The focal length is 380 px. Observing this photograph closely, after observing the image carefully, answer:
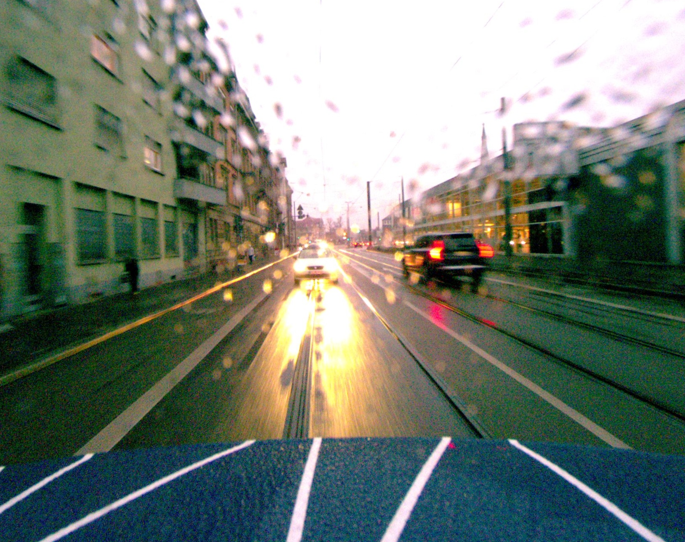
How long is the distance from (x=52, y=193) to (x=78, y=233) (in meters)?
1.55

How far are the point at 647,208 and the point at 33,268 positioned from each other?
21.2 m

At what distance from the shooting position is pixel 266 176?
49.6 meters

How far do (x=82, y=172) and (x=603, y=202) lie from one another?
2104cm

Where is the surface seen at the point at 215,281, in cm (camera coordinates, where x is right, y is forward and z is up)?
(-599, 1724, -49)

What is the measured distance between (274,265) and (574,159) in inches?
800

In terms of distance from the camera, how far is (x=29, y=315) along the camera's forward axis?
9.10 m

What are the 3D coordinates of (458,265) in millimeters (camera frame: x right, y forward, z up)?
(3189, 11031, 173)

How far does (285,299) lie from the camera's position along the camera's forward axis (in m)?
11.8

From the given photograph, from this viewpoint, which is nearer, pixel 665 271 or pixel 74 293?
pixel 74 293

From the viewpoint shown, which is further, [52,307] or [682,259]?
[682,259]

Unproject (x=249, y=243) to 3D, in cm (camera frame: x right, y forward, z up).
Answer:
(-949, 3713, 277)

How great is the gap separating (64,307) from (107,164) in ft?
16.3

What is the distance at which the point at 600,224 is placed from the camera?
18541 mm

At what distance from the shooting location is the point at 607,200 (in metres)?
18.0

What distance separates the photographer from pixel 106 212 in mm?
12250

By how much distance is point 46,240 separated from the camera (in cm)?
942

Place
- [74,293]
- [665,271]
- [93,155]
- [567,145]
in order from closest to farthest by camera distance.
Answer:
[74,293] < [93,155] < [665,271] < [567,145]

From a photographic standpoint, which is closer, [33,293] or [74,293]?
[33,293]

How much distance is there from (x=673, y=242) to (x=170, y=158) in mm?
20869

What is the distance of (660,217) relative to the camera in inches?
603

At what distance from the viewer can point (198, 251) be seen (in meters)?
21.5

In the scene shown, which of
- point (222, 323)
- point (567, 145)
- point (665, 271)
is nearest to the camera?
point (222, 323)
